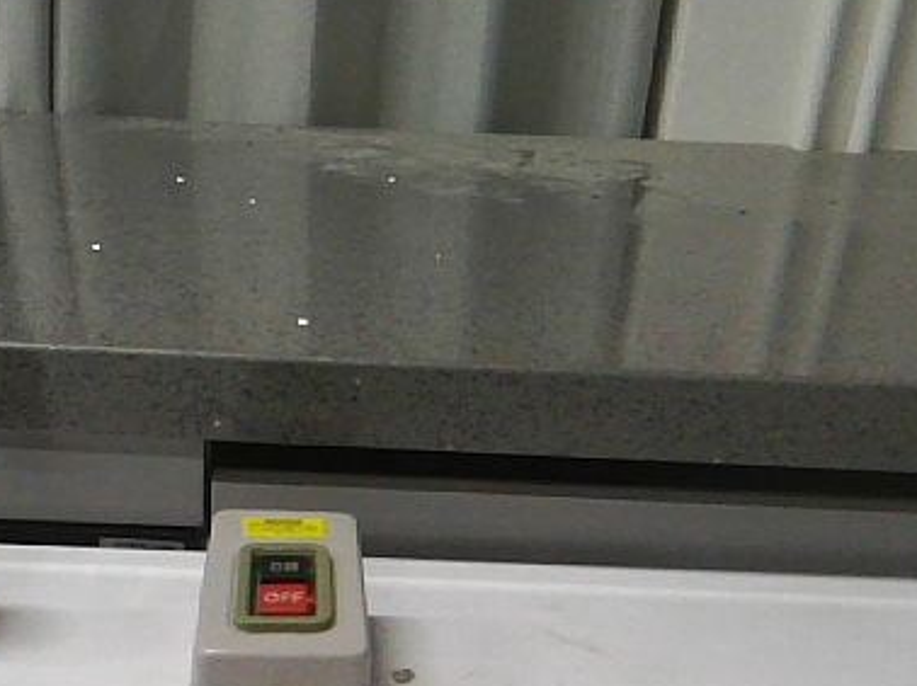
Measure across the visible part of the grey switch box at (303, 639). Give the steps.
Actual size ≈ 5.6 cm
Opposite edges: (197, 639), (369, 639)
Apparent size = 369 - 197 = 172 px
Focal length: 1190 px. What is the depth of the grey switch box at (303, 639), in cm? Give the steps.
Distance from the camera = focal length · actual size / apparent size = 1190 · 5.6 / 172 = 38.7 cm
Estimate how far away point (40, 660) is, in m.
0.456
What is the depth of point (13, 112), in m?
1.062
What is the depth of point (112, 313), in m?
0.543
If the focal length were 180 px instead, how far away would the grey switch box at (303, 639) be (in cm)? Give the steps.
Distance from the camera = focal length · actual size / apparent size = 180 · 5.6 / 172 = 5.9 cm
